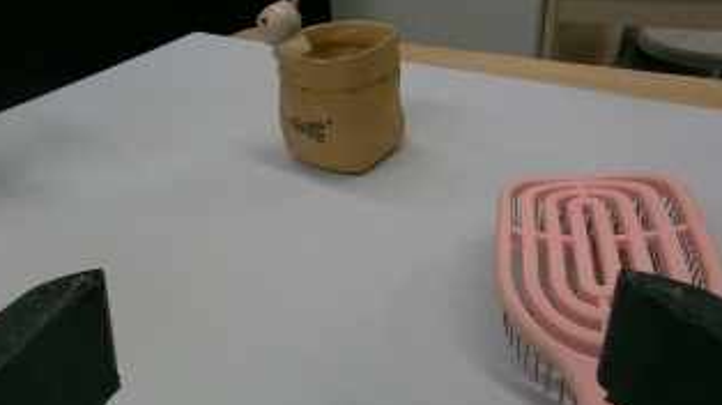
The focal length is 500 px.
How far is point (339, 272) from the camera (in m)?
0.255
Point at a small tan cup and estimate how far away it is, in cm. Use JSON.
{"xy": [341, 118], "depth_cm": 30.2}
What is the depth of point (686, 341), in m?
0.068
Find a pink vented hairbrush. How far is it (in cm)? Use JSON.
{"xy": [598, 224], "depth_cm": 19.8}
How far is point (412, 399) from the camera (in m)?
0.190
